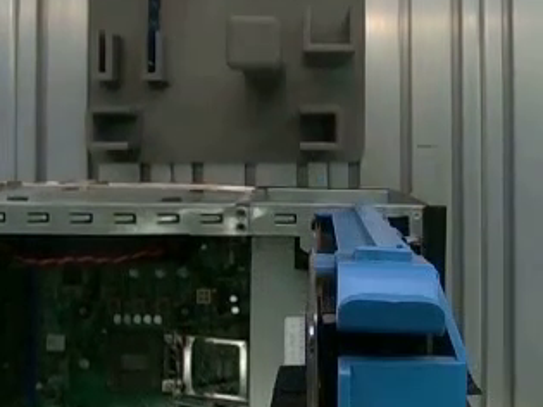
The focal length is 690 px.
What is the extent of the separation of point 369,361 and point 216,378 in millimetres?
422

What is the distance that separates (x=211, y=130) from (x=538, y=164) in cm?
25.4

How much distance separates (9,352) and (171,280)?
0.117 metres

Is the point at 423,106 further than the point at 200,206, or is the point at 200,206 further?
the point at 423,106

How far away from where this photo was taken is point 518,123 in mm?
515

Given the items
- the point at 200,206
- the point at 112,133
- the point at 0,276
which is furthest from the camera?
the point at 112,133

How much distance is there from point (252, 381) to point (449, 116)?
0.851 feet

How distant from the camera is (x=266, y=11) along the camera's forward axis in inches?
20.06

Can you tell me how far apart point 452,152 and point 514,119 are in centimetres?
5.5

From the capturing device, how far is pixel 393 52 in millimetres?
516

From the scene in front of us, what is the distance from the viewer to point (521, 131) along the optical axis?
0.516m

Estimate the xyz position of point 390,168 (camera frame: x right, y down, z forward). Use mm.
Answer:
(92, -27, 523)

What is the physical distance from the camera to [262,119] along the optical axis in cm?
51.7

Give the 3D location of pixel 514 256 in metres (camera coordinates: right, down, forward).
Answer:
(0.189, 0.041, 0.524)

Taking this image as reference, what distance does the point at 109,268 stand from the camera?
51.8cm

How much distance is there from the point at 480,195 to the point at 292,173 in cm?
14.6

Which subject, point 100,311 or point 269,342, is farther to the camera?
point 100,311

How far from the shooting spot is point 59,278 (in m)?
0.521

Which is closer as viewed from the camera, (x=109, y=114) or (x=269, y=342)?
(x=269, y=342)

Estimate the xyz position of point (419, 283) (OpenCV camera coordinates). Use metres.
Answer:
(0.027, 0.014, 0.123)

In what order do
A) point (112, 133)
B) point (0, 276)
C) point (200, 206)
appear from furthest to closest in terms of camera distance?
1. point (112, 133)
2. point (0, 276)
3. point (200, 206)

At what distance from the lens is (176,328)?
1.702ft

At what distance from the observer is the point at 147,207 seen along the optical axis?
1.169ft
